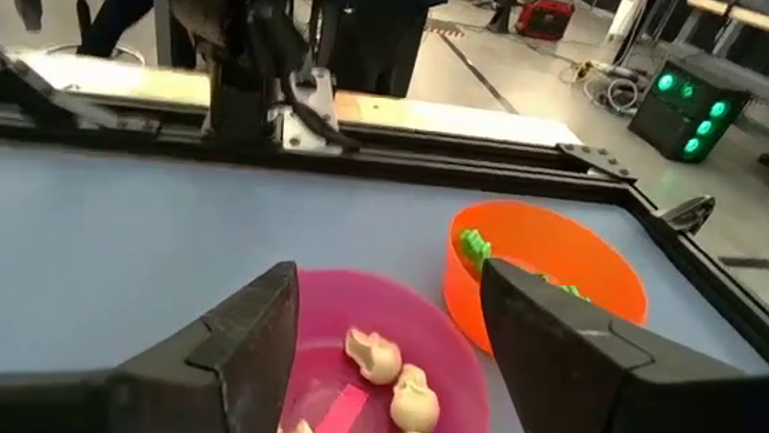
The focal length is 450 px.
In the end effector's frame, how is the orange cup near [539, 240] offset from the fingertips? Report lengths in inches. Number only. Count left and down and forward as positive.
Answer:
-4.9, 2.9, 7.6
